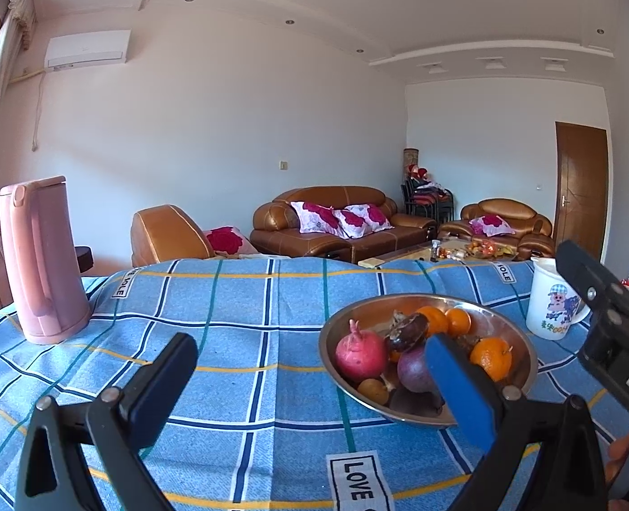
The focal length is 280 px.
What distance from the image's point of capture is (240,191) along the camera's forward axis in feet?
8.652

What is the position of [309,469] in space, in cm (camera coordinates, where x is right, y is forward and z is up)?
(-0.3, 14.8, -14.8)

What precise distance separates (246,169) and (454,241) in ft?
6.921

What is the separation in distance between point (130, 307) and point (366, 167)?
380.2 cm

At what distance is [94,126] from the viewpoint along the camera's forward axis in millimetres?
1567

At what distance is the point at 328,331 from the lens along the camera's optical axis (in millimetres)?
279

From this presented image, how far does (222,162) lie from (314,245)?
1241 mm

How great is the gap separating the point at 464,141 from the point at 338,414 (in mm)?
4547

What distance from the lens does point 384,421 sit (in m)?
0.194

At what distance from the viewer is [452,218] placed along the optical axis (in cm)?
398.6

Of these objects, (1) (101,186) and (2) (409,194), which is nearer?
(1) (101,186)

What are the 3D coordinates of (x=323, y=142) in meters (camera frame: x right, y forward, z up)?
(0.111, 3.188, 1.384)

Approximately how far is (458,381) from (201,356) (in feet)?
0.921

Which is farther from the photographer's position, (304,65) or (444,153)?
(444,153)

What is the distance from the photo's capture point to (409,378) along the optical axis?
20.3 centimetres

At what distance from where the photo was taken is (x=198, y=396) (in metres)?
0.218

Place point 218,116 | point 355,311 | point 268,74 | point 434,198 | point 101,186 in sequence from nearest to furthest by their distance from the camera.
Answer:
point 355,311, point 101,186, point 218,116, point 268,74, point 434,198

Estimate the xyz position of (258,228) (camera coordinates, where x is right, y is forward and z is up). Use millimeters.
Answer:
(-562, 2698, 267)

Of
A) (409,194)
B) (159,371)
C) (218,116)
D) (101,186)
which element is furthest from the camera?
(409,194)

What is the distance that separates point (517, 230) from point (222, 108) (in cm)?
363.4

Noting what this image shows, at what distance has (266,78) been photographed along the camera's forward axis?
2522 millimetres

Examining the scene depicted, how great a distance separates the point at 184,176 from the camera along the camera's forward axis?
2.238 m

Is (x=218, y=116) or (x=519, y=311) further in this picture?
(x=218, y=116)
